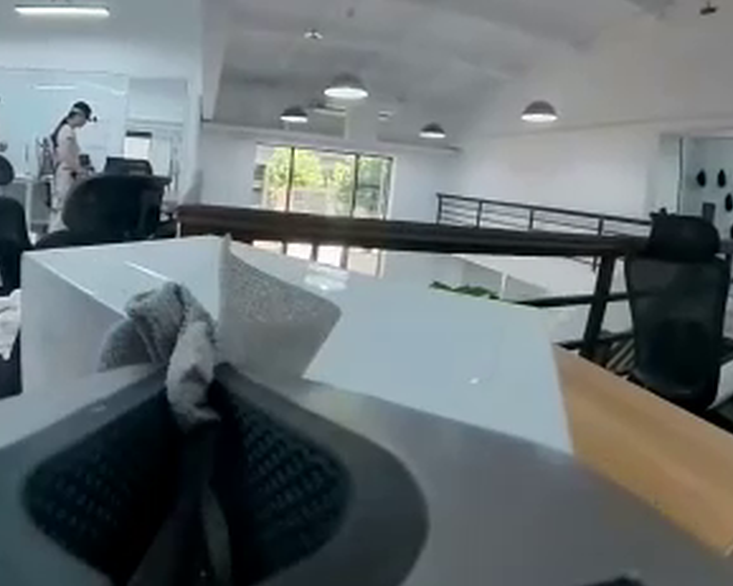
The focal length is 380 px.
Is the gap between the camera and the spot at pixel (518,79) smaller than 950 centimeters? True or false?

True

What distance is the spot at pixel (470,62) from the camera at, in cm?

628.2 centimeters

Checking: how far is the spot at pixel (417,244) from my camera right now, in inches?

46.7 inches

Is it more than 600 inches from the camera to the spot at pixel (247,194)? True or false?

False

